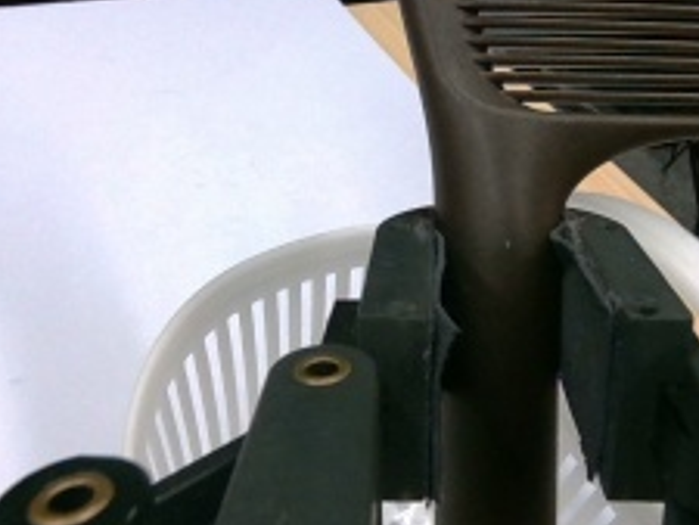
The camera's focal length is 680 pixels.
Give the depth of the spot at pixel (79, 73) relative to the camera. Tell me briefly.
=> 365 millimetres from the camera.
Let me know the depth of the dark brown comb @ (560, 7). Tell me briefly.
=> Maybe 81 millimetres.
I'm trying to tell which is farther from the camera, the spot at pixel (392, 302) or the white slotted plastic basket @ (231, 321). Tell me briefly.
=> The more distant is the white slotted plastic basket @ (231, 321).
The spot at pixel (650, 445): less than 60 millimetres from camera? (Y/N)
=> N
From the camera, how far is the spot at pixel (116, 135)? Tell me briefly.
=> Approximately 336 millimetres.
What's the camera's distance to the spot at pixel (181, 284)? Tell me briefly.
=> It's 279 millimetres away.
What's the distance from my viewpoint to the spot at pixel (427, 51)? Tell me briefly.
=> About 83 millimetres from the camera.
